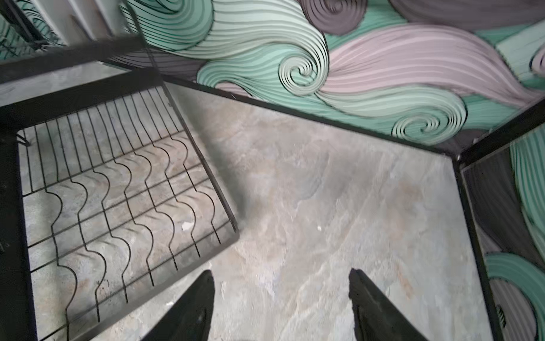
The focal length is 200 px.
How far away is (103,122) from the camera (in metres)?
0.45

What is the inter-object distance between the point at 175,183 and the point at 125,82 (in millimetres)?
253

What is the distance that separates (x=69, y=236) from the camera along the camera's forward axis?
0.34m

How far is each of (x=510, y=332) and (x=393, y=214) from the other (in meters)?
0.26

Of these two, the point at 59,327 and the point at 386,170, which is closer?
the point at 59,327

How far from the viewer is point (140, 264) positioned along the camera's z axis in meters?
0.33

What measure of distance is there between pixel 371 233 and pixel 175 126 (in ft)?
1.59

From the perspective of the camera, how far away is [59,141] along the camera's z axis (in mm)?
414

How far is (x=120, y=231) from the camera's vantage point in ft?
1.16

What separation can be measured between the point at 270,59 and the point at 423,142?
17.42 inches

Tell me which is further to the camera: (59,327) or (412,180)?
(412,180)

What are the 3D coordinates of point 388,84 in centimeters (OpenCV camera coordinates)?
(25.4, -17.5, 42.8)

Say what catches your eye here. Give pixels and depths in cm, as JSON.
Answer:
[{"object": "dish rack", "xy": [110, 191], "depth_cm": 38.0}, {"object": "bare table", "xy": [326, 206], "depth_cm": 43.1}]

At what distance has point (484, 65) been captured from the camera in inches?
13.73

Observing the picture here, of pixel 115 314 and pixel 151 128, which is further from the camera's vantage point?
pixel 151 128

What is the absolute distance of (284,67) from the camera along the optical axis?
465mm

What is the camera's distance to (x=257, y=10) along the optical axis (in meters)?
0.39

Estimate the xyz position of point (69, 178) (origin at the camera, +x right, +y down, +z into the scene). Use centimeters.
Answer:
(-37.7, 1.3, 38.2)
